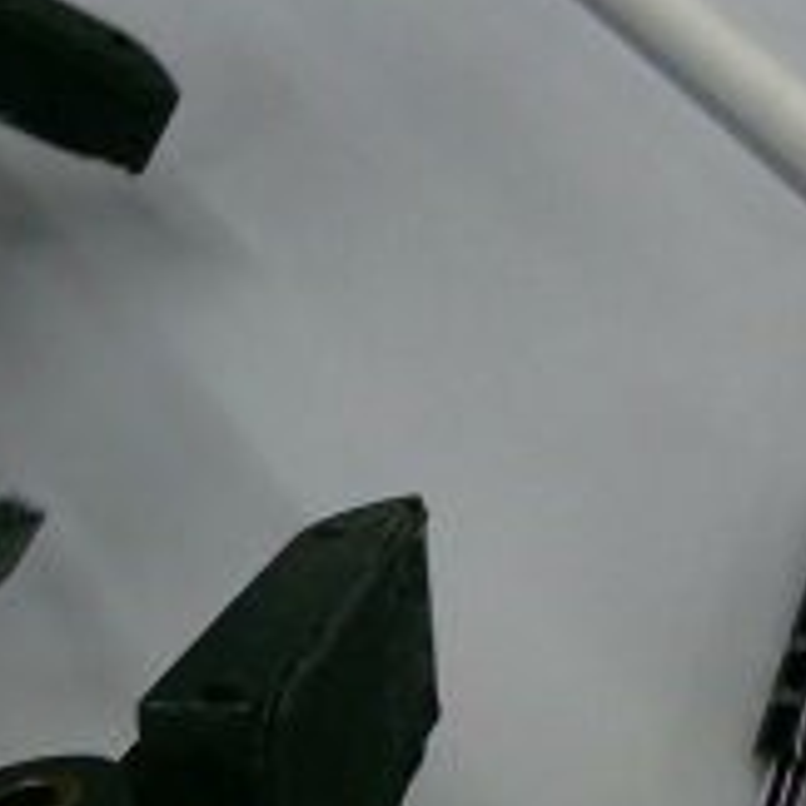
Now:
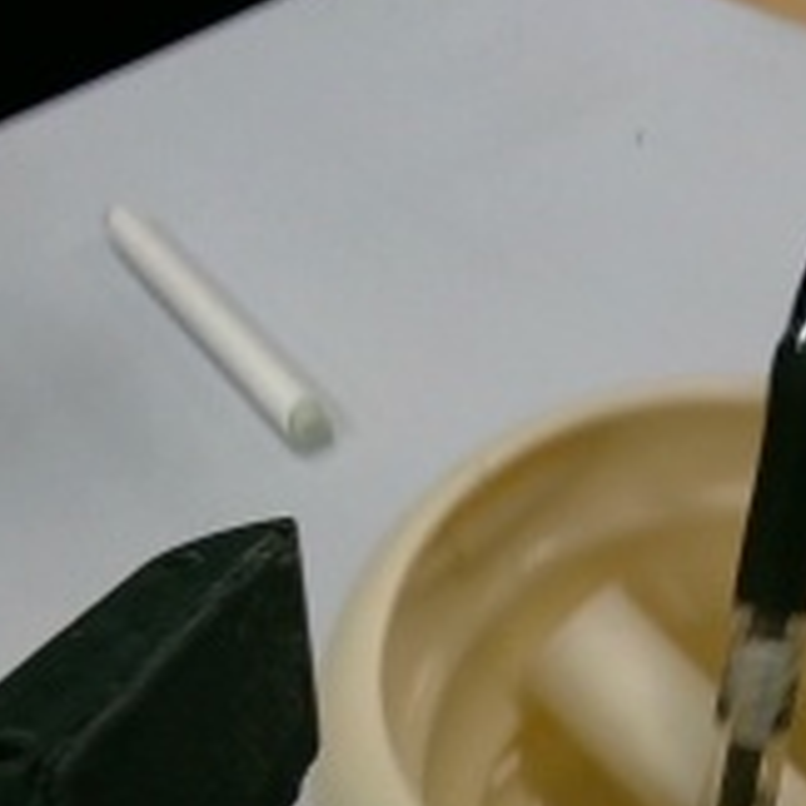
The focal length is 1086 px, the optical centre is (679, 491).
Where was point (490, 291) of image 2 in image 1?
out of view
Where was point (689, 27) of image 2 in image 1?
out of view
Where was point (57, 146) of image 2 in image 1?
out of view
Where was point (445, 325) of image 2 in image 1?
out of view
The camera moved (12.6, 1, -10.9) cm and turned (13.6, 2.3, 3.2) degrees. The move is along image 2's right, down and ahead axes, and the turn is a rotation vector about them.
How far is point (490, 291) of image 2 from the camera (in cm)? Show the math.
Same point in image 1: out of view, so can't triangulate
Depth ≈ 33.9 cm
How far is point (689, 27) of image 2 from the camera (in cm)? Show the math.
Same point in image 1: out of view, so can't triangulate
Depth ≈ 43.7 cm
